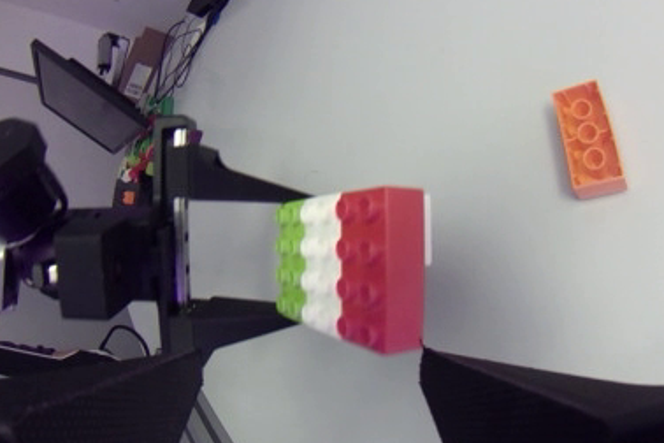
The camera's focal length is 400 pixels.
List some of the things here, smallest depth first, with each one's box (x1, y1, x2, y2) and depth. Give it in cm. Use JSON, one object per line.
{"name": "orange toy brick", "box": [552, 81, 627, 199], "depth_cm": 17.1}
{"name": "black computer monitor", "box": [32, 40, 146, 153], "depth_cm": 82.5}
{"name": "cardboard box", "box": [118, 28, 167, 100], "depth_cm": 181.9}

